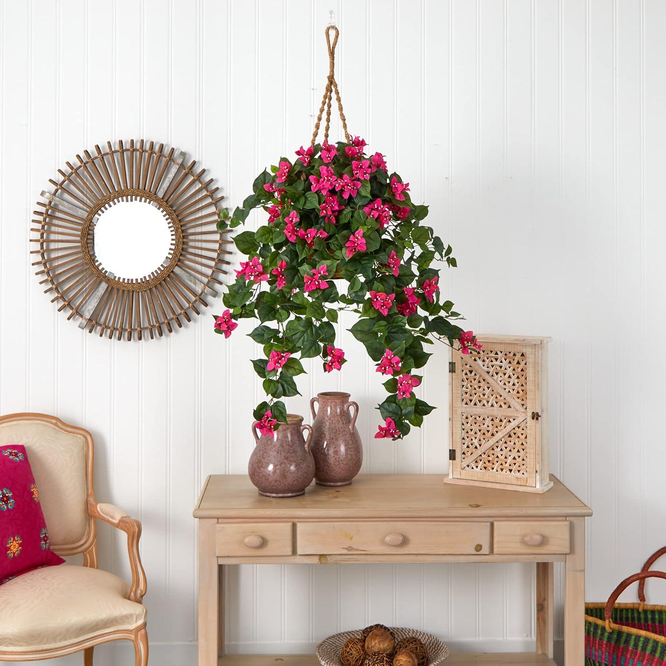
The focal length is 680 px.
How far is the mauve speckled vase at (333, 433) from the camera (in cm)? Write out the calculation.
Opposite edges: (330, 391), (340, 486)
Actual size ≈ 29.8 cm
Size in the image = √((340 - 330)² + (486 - 391)²) = 96 px
Depth = focal length × actual size / size in the image = 680 × 29.8 / 96 = 211.1 cm
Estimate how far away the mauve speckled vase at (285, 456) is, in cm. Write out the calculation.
Opposite edges: (288, 414), (288, 497)
Actual size ≈ 24.6 cm
Size in the image = 497 - 414 = 83 px
Depth = focal length × actual size / size in the image = 680 × 24.6 / 83 = 201.5 cm
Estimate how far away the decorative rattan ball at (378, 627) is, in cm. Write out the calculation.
Opposite edges: (361, 634), (394, 634)
Actual size ≈ 10.4 cm
Size in the image = 394 - 361 = 33 px
Depth = focal length × actual size / size in the image = 680 × 10.4 / 33 = 214.3 cm
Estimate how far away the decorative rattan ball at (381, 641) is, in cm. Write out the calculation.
Opposite edges: (364, 641), (395, 641)
Actual size ≈ 9.6 cm
Size in the image = 395 - 364 = 31 px
Depth = focal length × actual size / size in the image = 680 × 9.6 / 31 = 210.6 cm
